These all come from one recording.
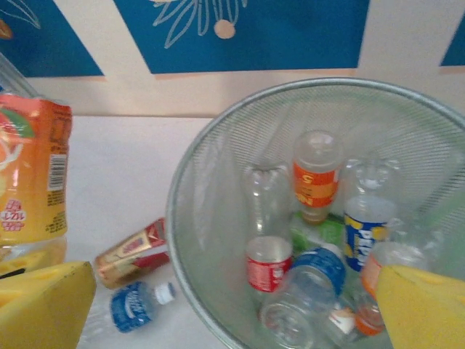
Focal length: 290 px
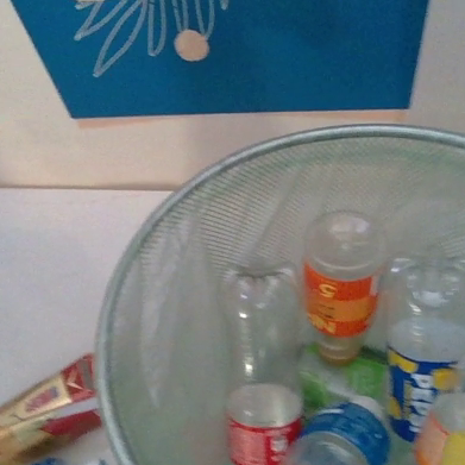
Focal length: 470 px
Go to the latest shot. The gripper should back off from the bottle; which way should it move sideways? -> Left.
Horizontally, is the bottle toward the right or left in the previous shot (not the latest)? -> Right.
